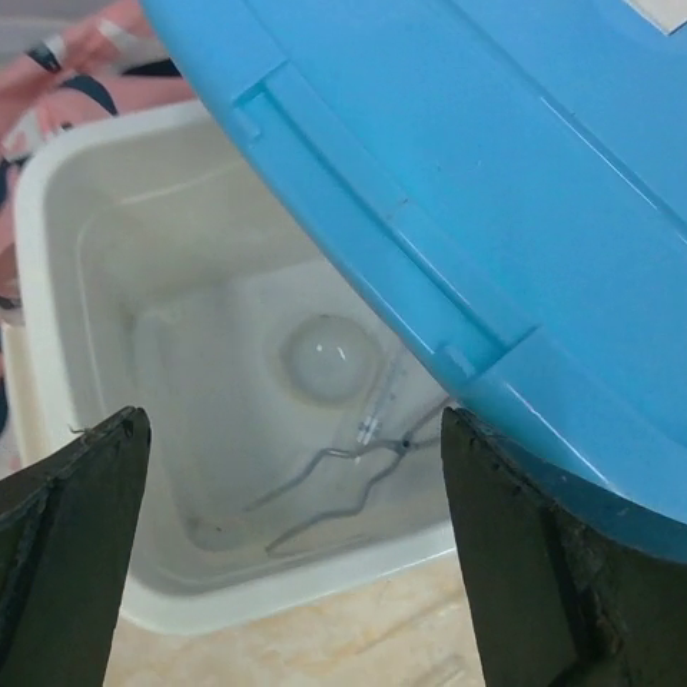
If the robot picked up the white bin @ (x=175, y=272), which horizontal direction would it need to carry it to reach the blue lid?
(A) right
(B) left
(A) right
i need to know: does the blue lid go farther from the camera or closer to the camera when it's moved to the white bin @ (x=175, y=272)?
(A) farther
(B) closer
(A) farther
